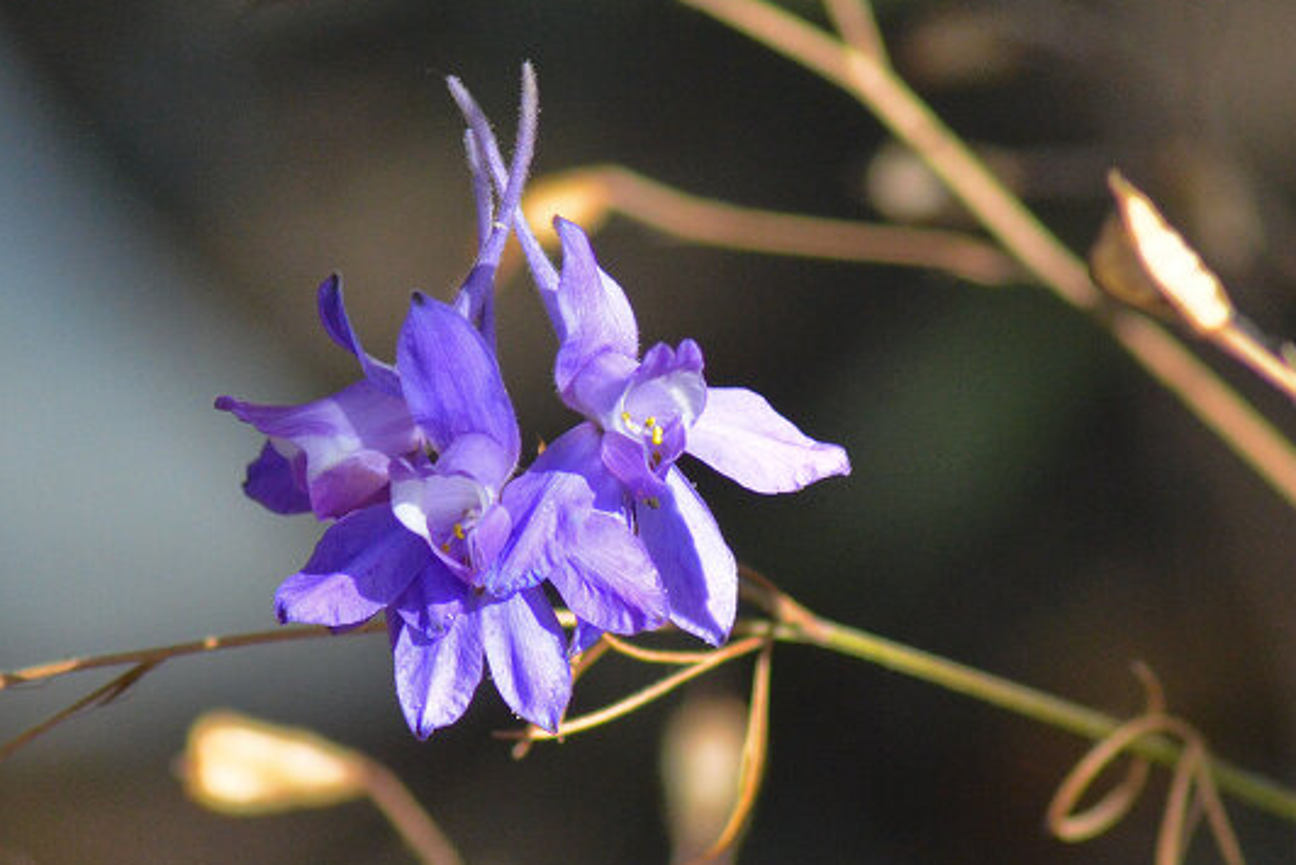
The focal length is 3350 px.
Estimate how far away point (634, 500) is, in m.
0.133
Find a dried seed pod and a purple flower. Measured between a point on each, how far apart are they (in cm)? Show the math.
Dried seed pod: pixel (266, 766), depth ~ 15.0 cm
Purple flower: pixel (483, 495), depth ~ 13.2 cm
Offset in the image plane ~ 1.6 cm
Depth offset = 15.0 - 13.2 = 1.8 cm
Total distance = sqrt(offset in the image plane**2 + depth offset**2) = sqrt(1.6**2 + 1.8**2) = 2.4 cm
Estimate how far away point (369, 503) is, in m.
0.134
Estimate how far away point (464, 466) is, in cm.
13.1
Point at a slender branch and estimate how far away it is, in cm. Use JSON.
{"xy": [1126, 330], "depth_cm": 15.9}
